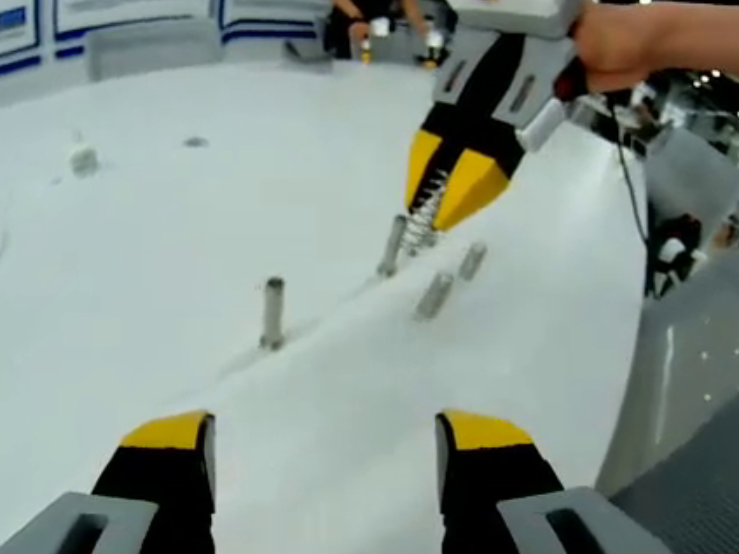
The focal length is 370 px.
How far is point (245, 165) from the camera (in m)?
0.463
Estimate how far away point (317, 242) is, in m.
0.352
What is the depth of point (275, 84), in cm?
84.7
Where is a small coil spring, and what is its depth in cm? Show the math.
Pixel: (420, 235)
Edges: (416, 253), (430, 181)
Size in pixels = sqrt((430 - 416)**2 + (253 - 181)**2) = 73 px
Real size ~ 4.2 cm
Distance = focal length * real size / size in pixels = 370 * 4.2 / 73 = 21.3 cm
